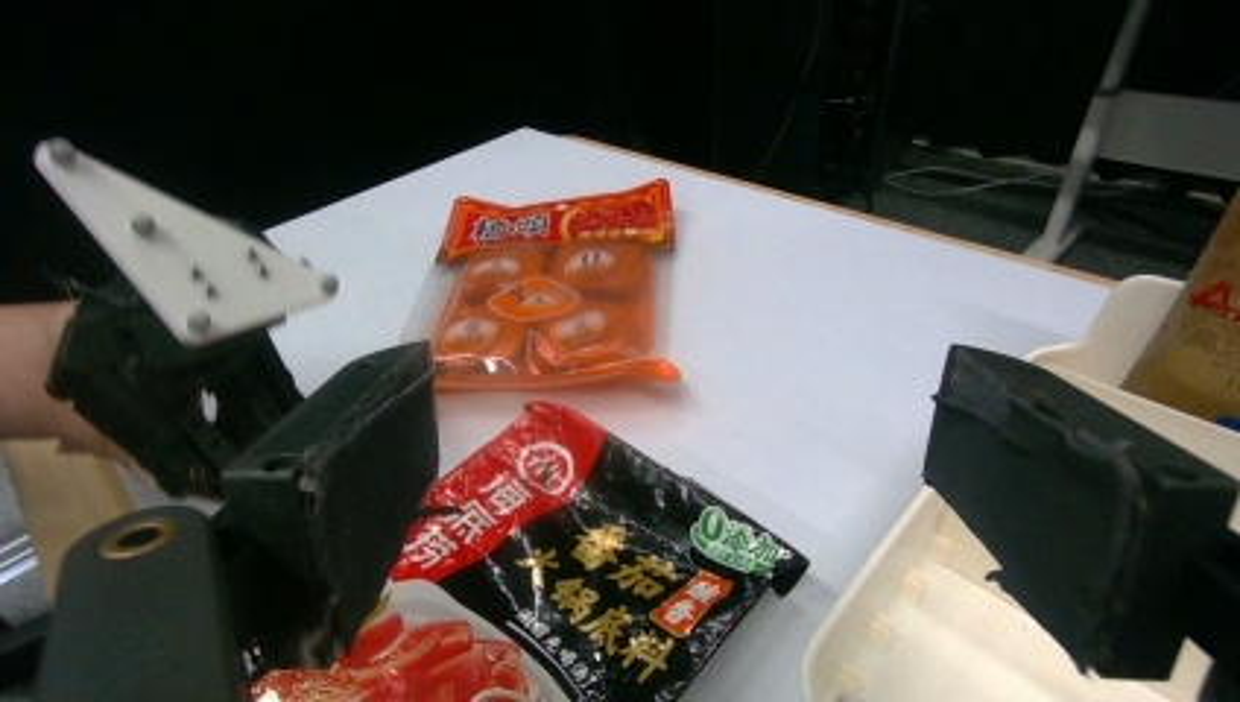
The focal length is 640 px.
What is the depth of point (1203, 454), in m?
0.238
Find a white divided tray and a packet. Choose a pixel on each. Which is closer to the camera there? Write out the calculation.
White divided tray: at (922, 636), depth ~ 23.9 cm
Packet: at (545, 323), depth ~ 39.1 cm
Comparison: 23.9 < 39.1
Closer: white divided tray
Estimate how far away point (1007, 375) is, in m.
0.082
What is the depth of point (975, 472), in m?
0.085
